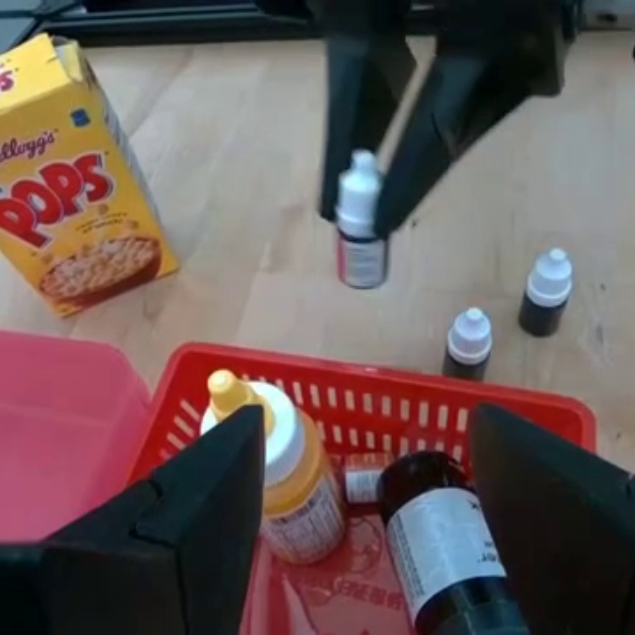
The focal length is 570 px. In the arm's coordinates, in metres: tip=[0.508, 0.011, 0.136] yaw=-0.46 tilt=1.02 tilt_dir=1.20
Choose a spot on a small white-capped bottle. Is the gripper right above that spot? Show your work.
Small white-capped bottle: pixel (360, 231)
Spot straight below the gripper: (386, 590)
Offset right in the image ≈ 0.001 m
Offset up in the image ≈ 0.090 m
Image right, in the arm's axes = (cos(yaw), sin(yaw)) = (cos(-0.46), sin(-0.46)) = (0.896, -0.444)
Image up, in the arm's axes = (-sin(yaw), cos(yaw)) = (0.444, 0.896)
Move = offset right × image right + offset up × image up = 0.001 × (0.896, -0.444) + 0.090 × (0.444, 0.896) = (0.041, 0.080) m
Target = tip + move = (0.508, 0.011) + (0.041, 0.080) = (0.549, 0.091) m
Length of the move = √(0.041² + 0.080²) = 0.090 m
Lined up (within 0.02 m)? 0.090 ≥ 0.02, so no
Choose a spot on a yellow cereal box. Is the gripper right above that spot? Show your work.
Yellow cereal box: pixel (44, 177)
Spot straight below the gripper: (386, 590)
Offset right in the image ≈ -0.135 m
Offset up in the image ≈ 0.152 m
Image right, in the arm's axes = (cos(yaw), sin(yaw)) = (cos(-0.46), sin(-0.46)) = (0.896, -0.444)
Image up, in the arm's axes = (-sin(yaw), cos(yaw)) = (0.444, 0.896)
Move = offset right × image right + offset up × image up = -0.135 × (0.896, -0.444) + 0.152 × (0.444, 0.896) = (-0.053, 0.196) m
Target = tip + move = (0.508, 0.011) + (-0.053, 0.196) = (0.455, 0.207) m
Length of the move = √((-0.053)² + 0.196²) = 0.203 m
Lined up (within 0.02 m)? 0.203 ≥ 0.02, so no
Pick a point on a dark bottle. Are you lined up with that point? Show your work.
Dark bottle: pixel (448, 537)
Spot straight below the gripper: (386, 590)
Offset right in the image ≈ 0.021 m
Offset up in the image ≈ 0.004 m
Image right, in the arm's axes = (cos(yaw), sin(yaw)) = (cos(-0.46), sin(-0.46)) = (0.896, -0.444)
Image up, in the arm's axes = (-sin(yaw), cos(yaw)) = (0.444, 0.896)
Move = offset right × image right + offset up × image up = 0.021 × (0.896, -0.444) + 0.004 × (0.444, 0.896) = (0.021, -0.006) m
Target = tip + move = (0.508, 0.011) + (0.021, -0.006) = (0.529, 0.005) m
Length of the move = √(0.021² + (-0.006)²) = 0.022 m
Lined up (within 0.02 m)? 0.022 ≥ 0.02, so no
